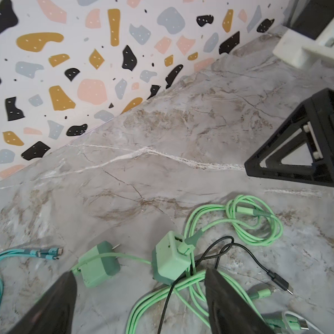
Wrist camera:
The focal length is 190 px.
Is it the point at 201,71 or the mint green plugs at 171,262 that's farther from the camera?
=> the point at 201,71
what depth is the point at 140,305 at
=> 23.1cm
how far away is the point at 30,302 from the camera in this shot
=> 23.9cm
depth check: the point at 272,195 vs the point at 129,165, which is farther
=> the point at 129,165
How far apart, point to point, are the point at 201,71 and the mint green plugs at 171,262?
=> 38.7cm
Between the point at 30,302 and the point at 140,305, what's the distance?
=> 16.5cm
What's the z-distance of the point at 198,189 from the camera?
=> 30.4cm
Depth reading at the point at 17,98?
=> 29.9cm
